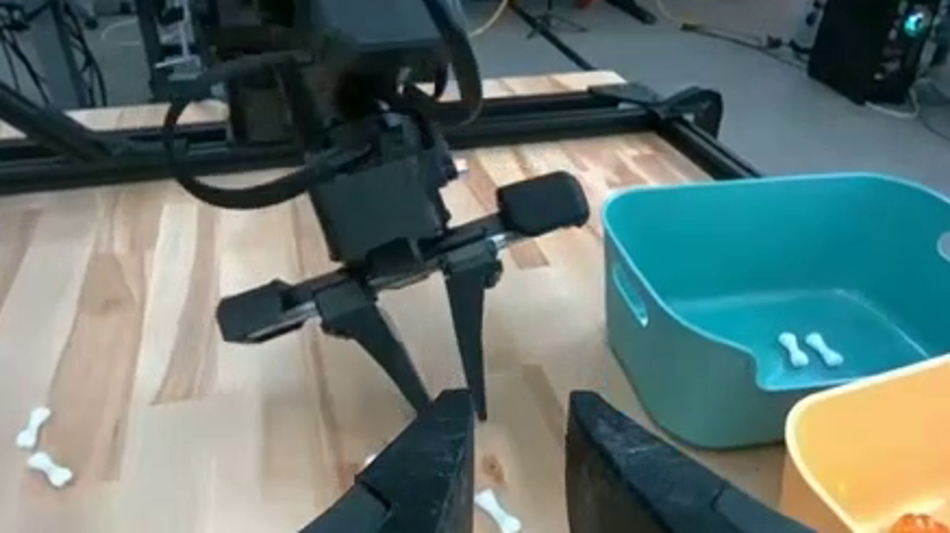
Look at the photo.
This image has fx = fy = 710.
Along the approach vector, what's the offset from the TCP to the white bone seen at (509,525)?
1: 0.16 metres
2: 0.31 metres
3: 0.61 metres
1

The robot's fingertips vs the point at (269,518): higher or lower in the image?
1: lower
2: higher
2

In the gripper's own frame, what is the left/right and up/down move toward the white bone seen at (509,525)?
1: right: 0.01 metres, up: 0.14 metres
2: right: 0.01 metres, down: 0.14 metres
2

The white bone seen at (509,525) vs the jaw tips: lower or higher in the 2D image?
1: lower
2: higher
1

